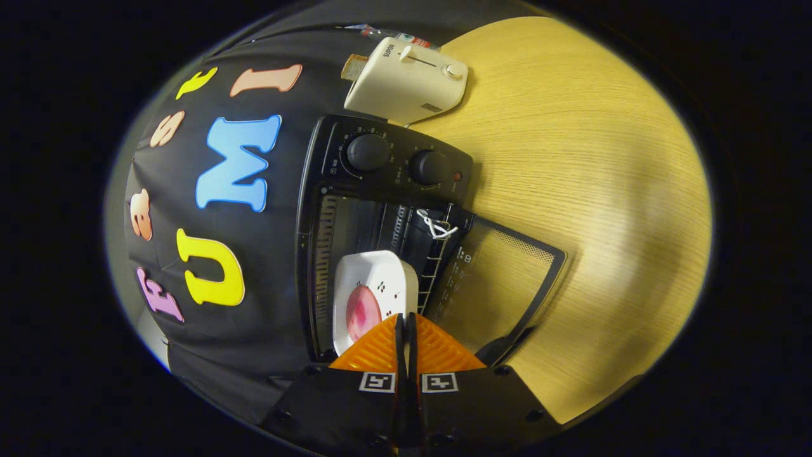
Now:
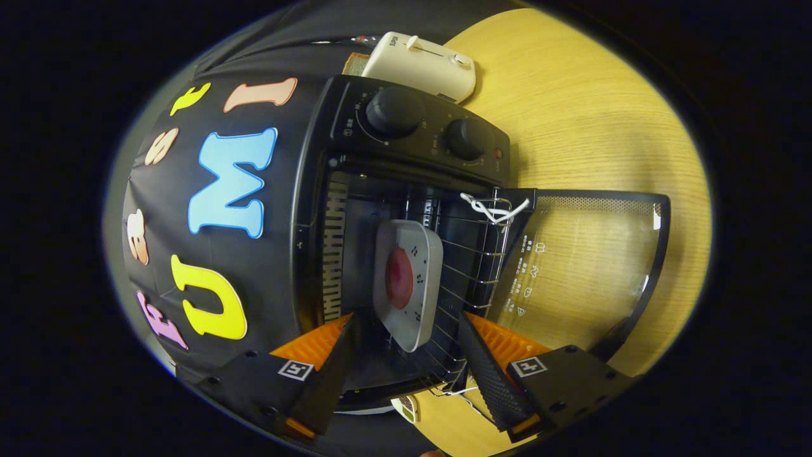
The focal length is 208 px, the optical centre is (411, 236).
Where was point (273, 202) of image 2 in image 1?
[276, 180]
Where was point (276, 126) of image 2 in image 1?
[280, 113]
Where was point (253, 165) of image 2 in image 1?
[258, 148]
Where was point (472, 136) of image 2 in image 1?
[426, 172]
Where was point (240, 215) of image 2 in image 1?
[245, 192]
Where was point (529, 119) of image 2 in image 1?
[497, 142]
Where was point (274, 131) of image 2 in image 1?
[278, 117]
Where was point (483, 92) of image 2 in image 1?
[468, 103]
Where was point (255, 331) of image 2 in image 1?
[252, 296]
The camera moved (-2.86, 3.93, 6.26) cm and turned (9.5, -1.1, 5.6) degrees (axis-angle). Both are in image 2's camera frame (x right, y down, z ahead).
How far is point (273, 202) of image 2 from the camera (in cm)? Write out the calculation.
In image 1: (276, 180)
Lens distortion: too large to triangulate
Depth by eye ≈ 46.2 cm
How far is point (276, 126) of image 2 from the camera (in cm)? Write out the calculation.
In image 1: (280, 113)
Lens distortion: too large to triangulate
Depth by eye ≈ 43.2 cm
